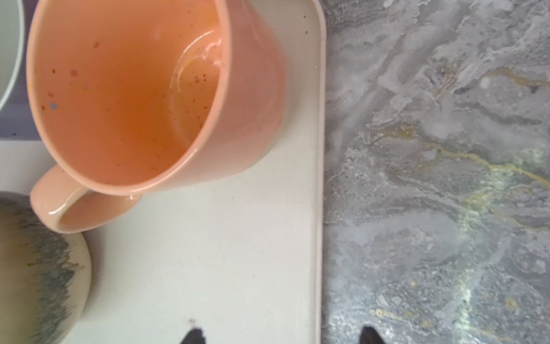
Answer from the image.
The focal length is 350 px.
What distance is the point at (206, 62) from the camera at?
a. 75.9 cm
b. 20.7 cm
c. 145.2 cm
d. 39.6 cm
b

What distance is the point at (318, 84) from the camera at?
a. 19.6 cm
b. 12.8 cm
a

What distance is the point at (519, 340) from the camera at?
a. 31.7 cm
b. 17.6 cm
b

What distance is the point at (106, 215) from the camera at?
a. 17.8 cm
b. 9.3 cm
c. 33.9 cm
a

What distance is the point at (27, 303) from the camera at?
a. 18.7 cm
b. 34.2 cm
a

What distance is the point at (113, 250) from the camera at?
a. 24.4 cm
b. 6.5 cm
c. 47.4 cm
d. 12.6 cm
a

